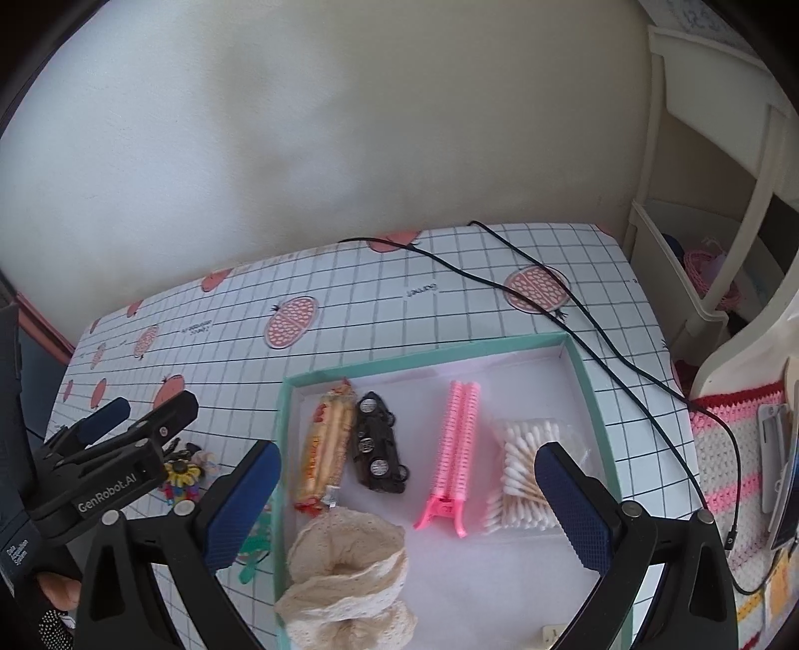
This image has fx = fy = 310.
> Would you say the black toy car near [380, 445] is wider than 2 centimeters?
yes
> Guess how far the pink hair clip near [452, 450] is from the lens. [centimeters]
18.8 centimeters
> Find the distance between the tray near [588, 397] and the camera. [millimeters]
185 millimeters
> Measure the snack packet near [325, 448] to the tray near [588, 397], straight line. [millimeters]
183 millimeters
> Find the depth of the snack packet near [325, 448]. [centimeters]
19.3 centimeters
